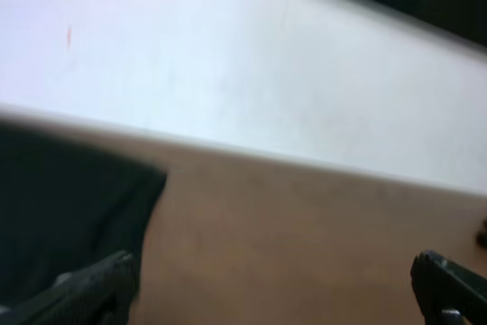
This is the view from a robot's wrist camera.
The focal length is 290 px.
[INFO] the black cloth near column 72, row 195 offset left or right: 0.227m to the left
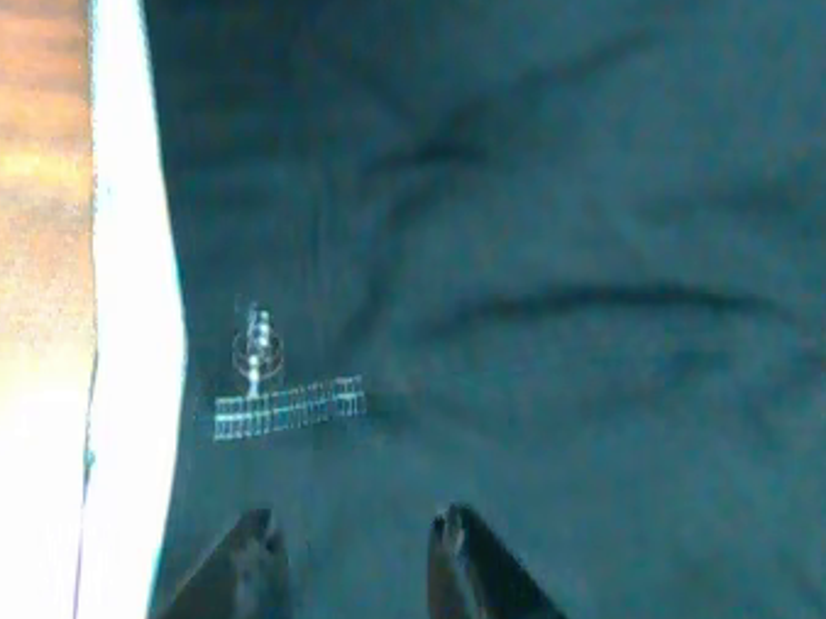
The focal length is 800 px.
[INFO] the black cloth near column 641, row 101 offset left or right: 0.095m to the right
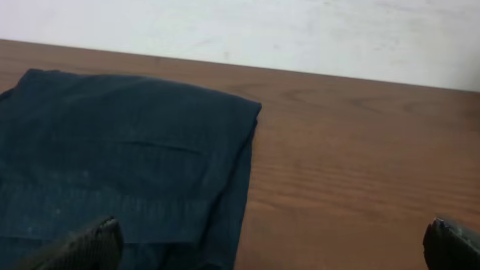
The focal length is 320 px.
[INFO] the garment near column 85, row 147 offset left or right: 0.175m to the left
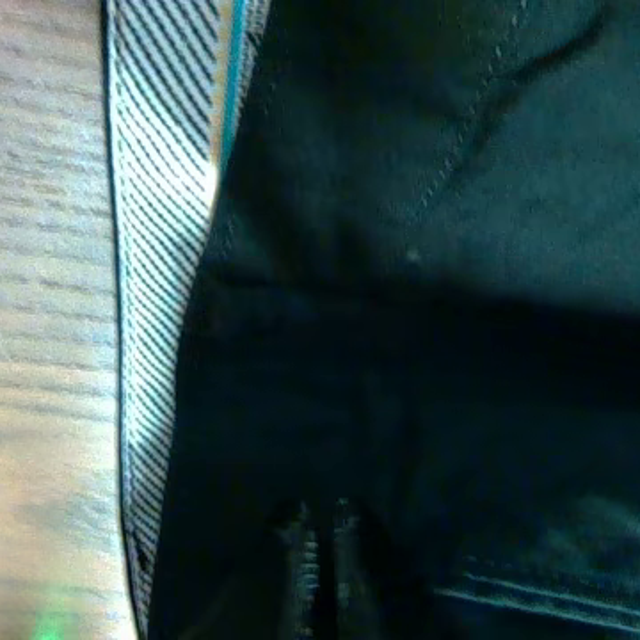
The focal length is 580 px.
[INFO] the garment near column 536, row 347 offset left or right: 0.054m to the right
